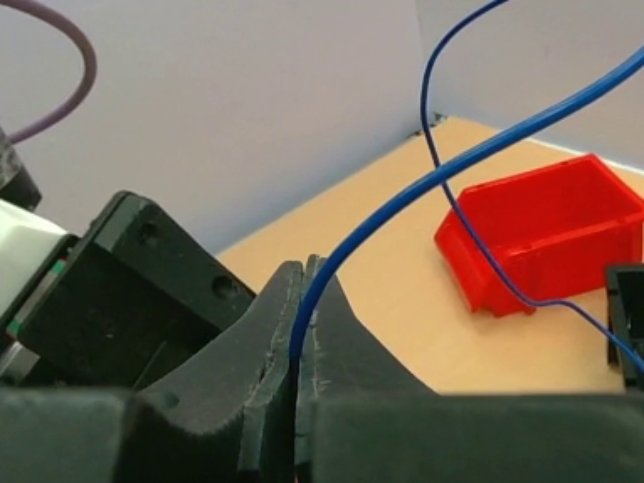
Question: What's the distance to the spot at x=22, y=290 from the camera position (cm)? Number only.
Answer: 21.3

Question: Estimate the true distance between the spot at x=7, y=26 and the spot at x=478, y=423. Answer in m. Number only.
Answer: 0.716

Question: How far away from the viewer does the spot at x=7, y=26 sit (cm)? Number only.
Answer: 63.7

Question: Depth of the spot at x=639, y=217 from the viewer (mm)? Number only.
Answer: 575

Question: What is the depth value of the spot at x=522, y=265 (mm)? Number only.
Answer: 584

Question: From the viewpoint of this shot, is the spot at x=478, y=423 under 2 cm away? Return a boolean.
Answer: false

